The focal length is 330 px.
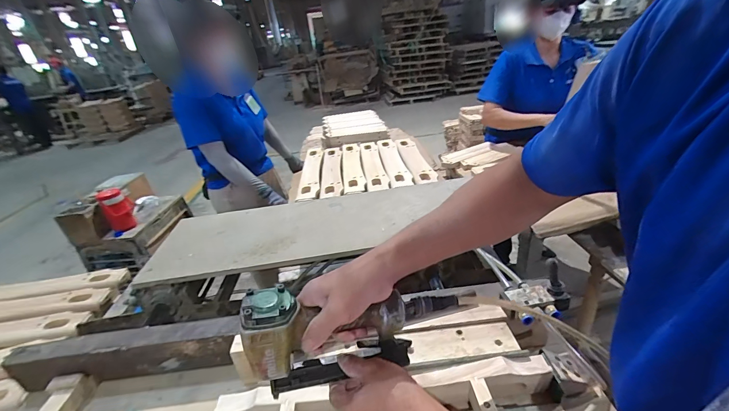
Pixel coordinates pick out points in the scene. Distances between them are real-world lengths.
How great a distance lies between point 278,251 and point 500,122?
42.91 inches

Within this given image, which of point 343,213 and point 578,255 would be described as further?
point 578,255

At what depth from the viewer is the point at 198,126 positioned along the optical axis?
1.18 meters

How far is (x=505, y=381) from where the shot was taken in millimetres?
483

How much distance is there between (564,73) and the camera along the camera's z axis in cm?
131.3

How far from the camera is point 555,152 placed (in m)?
0.35

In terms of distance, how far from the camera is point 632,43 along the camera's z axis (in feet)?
0.84

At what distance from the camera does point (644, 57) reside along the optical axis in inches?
9.60

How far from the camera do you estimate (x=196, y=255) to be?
740mm

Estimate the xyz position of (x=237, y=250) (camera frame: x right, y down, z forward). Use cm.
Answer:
(-28.1, 9.9, 74.1)

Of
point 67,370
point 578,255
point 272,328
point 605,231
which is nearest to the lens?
point 272,328

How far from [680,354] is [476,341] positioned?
1.003 feet

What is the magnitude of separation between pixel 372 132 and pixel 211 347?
121.4cm

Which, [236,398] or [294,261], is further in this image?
[294,261]

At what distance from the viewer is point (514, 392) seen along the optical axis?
509 millimetres

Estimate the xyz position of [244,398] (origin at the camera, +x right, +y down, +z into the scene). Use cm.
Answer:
(-17.5, 28.0, 48.6)

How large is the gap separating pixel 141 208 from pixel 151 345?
146.2cm

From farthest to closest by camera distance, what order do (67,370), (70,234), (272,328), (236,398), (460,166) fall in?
1. (70,234)
2. (460,166)
3. (67,370)
4. (236,398)
5. (272,328)

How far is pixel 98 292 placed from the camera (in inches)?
35.42

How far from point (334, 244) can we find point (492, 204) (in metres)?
0.38

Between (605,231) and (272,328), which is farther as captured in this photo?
(605,231)

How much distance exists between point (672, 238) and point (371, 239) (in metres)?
0.53

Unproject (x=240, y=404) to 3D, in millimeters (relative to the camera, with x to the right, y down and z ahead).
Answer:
(-179, 287, 482)
